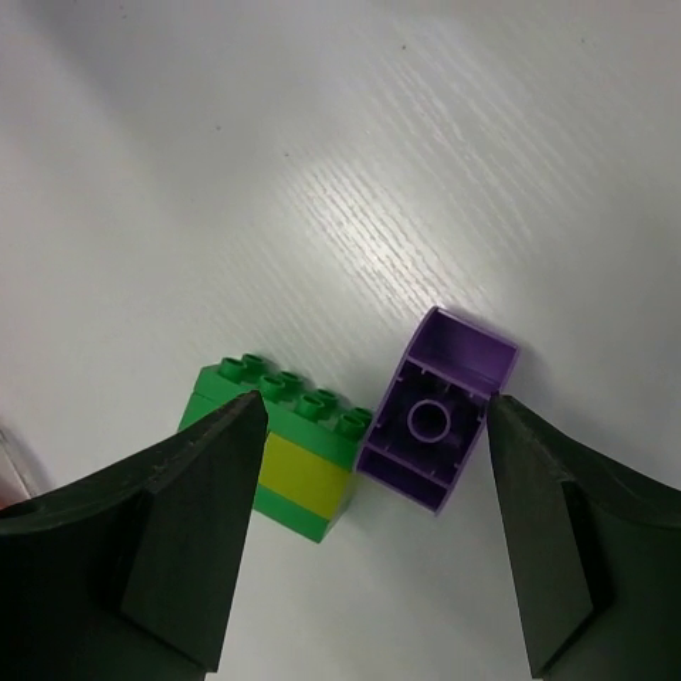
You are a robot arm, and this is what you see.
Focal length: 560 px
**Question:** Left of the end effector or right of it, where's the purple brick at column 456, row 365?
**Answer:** Right.

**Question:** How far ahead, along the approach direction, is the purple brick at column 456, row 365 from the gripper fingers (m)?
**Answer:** Approx. 0.042 meters.

